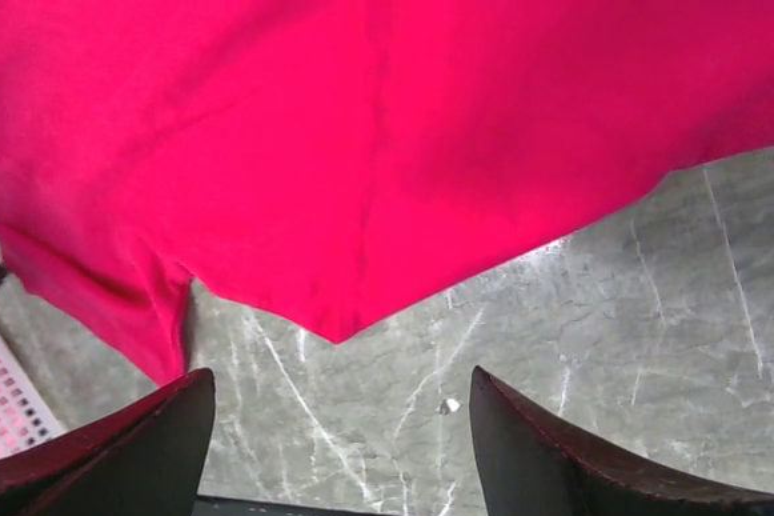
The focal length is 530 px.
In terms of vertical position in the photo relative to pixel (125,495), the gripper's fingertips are further up.
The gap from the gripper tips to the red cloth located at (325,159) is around 0.101 metres.
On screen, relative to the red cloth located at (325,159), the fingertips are lower.
